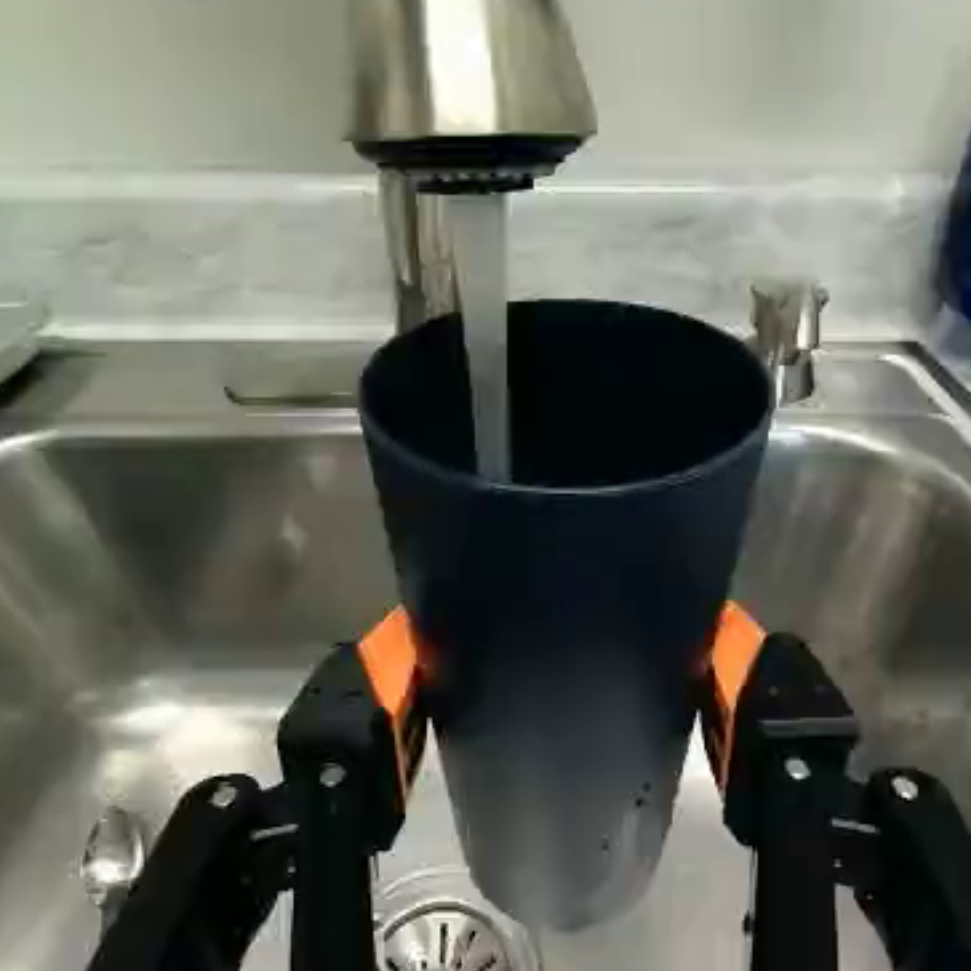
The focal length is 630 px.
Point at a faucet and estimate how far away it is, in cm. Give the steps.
Location: (470, 100)
Opposite edges: (353, 83), (566, 26)
Size in the image = sqrt((566 - 353)**2 + (83 - 26)**2) = 220 px
Physical size ~ 4.2 cm
Depth = focal length * physical size / size in the image = 630 * 4.2 / 220 = 12.0 cm
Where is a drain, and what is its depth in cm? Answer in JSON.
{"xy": [460, 966], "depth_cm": 32.1}
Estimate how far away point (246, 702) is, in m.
0.391
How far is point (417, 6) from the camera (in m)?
0.114
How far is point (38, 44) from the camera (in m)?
0.341
